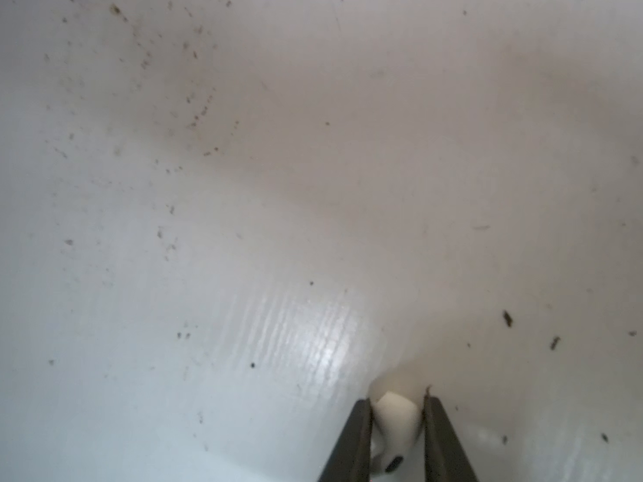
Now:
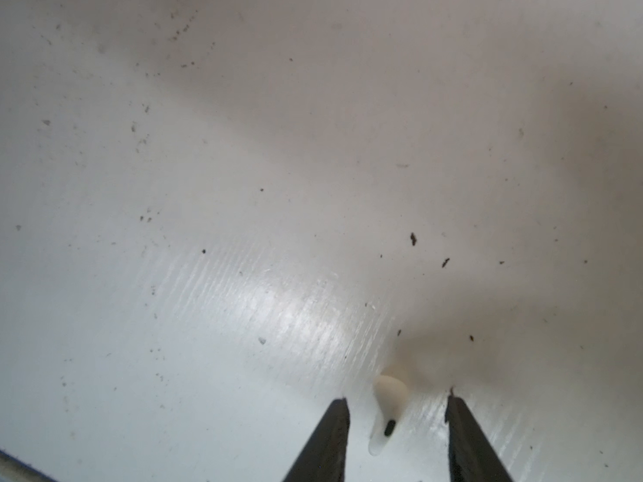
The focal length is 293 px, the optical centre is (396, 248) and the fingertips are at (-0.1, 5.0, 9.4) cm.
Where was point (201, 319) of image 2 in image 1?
[256, 445]
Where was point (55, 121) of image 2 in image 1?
[78, 239]
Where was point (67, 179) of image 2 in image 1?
[95, 302]
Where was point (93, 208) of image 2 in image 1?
[126, 331]
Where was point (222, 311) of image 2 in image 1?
[279, 435]
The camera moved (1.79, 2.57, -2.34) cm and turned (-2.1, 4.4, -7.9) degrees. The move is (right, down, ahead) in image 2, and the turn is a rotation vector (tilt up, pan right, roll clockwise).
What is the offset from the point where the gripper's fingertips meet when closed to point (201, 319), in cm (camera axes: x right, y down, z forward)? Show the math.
In image 1: (256, 445)
Lens distortion: small
With the camera's turn undone = (256, 445) rotated by (2.1, -4.4, 7.9) degrees = (205, 415)
Shift in y = 415 - 319 = 96 px
Pixels from centre = 415 - 248 = 167 px
Depth = (focal length * move down - pixels from centre * move ahead) / shift = (293 * 2.57 - 167 * (-2.34)) / 96 = (753.01 - (-390.78)) / 96 = 1143.79 / 96 = 11.9 cm
Right of the camera: about -8.0 cm
Down from the camera: about 2.7 cm
From the fingertips = (right, down, depth) - fingertips = (-8.0, 2.7, 11.9) - (-0.1, 5.0, 9.4) = (-7.9, -2.3, 2.5) cm
Between the fingers? no
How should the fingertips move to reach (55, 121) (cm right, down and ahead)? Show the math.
In image 1: (78, 239)
Lens distortion: small, but non-square pixels can throw off triangulation
Depth: about 12.1 cm
Right of the camera: about -14.2 cm
Down from the camera: about -4.9 cm
From the fingertips = (right, down, depth) - fingertips = (-14.2, -4.9, 12.1) - (-0.1, 5.0, 9.4) = (-14.1, -9.9, 2.7) cm
Between the fingers? no
